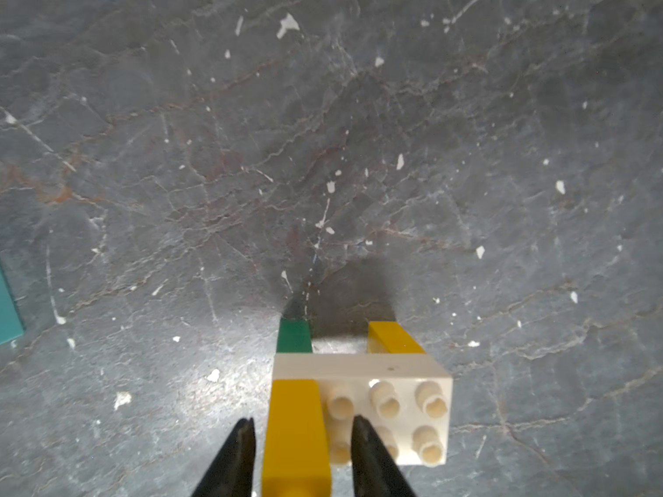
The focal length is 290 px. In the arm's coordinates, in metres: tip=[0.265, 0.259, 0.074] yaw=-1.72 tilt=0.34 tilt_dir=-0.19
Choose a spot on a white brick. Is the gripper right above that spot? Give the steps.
White brick: at (393, 409)
Where the gripper would land: (308, 430)
Offset right in the image ≈ 0.030 m
Offset up in the image ≈ 0.001 m
Image right, in the arm's axes = (cos(yaw), sin(yaw)) = (cos(-1.72), sin(-1.72)) = (-0.149, -0.989)
Image up, in the arm's axes = (-sin(yaw), cos(yaw)) = (0.989, -0.149)
Move = offset right × image right + offset up × image up = 0.030 × (-0.149, -0.989) + 0.001 × (0.989, -0.149) = (-0.003, -0.030) m
Goal = tip + move = (0.265, 0.259) + (-0.003, -0.030) = (0.262, 0.229) m
Distance to move = √((-0.003)² + (-0.030)²) = 0.030 m
Lined up (within 0.02 m)? 0.030 ≥ 0.02, so no
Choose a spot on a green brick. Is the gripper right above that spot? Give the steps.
Green brick: at (292, 336)
Where the gripper would land: (308, 430)
Offset right in the image ≈ -0.008 m
Offset up in the image ≈ 0.011 m
Image right, in the arm's axes = (cos(yaw), sin(yaw)) = (cos(-1.72), sin(-1.72)) = (-0.149, -0.989)
Image up, in the arm's axes = (-sin(yaw), cos(yaw)) = (0.989, -0.149)
Move = offset right × image right + offset up × image up = -0.008 × (-0.149, -0.989) + 0.011 × (0.989, -0.149) = (0.012, 0.006) m
Goal = tip + move = (0.265, 0.259) + (0.012, 0.006) = (0.277, 0.265) m
Distance to move = √(0.012² + 0.006²) = 0.013 m
Lined up (within 0.02 m)? 0.013 < 0.02, so yes
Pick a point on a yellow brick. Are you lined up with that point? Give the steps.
Yellow brick: at (295, 432)
Where the gripper would land: (308, 430)
Offset right in the image ≈ -0.004 m
Offset up in the image ≈ 0.008 m
Image right, in the arm's axes = (cos(yaw), sin(yaw)) = (cos(-1.72), sin(-1.72)) = (-0.149, -0.989)
Image up, in the arm's axes = (-sin(yaw), cos(yaw)) = (0.989, -0.149)
Move = offset right × image right + offset up × image up = -0.004 × (-0.149, -0.989) + 0.008 × (0.989, -0.149) = (0.009, 0.003) m
Goal = tip + move = (0.265, 0.259) + (0.009, 0.003) = (0.274, 0.262) m
Distance to move = √(0.009² + 0.003²) = 0.009 m
Lined up (within 0.02 m)? 0.009 < 0.02, so yes
